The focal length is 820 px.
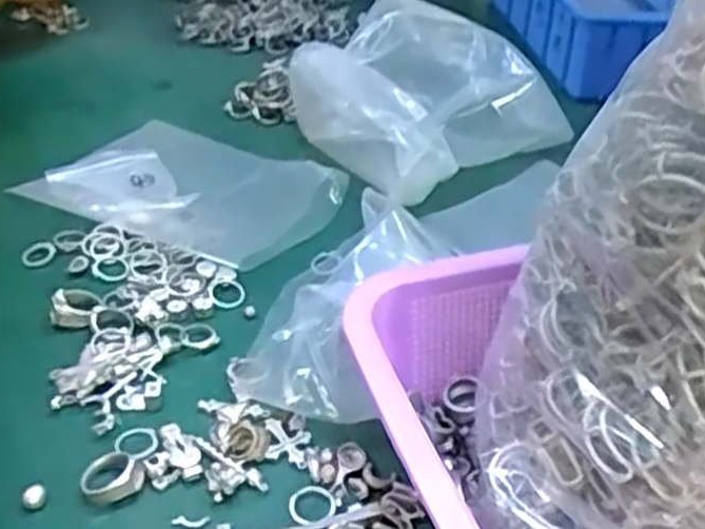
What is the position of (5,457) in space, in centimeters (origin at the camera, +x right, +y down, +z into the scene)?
(-16.6, 9.3, 39.8)

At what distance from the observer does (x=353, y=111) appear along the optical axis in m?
0.59

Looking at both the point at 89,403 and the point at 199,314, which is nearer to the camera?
the point at 89,403

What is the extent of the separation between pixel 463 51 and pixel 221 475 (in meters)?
0.39

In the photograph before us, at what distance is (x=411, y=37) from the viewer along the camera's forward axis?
25.95 inches

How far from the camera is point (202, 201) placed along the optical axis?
1.835ft

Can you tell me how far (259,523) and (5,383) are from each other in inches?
6.50

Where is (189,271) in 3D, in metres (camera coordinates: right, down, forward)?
(-0.099, 0.004, 0.503)

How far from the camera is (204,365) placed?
0.45 m

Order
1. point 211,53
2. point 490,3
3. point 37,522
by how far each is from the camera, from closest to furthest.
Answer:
point 37,522 → point 211,53 → point 490,3

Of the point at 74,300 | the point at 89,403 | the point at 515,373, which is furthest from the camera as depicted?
the point at 74,300

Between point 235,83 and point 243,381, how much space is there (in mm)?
357

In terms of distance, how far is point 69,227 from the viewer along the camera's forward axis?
1.778ft

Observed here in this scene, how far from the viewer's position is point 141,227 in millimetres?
531

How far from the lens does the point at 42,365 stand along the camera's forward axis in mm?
445

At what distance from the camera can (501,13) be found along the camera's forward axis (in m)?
0.94

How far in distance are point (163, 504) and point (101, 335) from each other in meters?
0.12

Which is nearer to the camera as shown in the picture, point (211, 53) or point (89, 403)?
point (89, 403)

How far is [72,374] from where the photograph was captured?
428 mm

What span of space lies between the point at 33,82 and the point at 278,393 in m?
0.39

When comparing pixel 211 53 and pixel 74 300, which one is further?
pixel 211 53

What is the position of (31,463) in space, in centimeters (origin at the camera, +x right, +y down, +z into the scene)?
(-15.2, 9.4, 39.2)

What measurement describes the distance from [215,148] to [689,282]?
0.46 meters
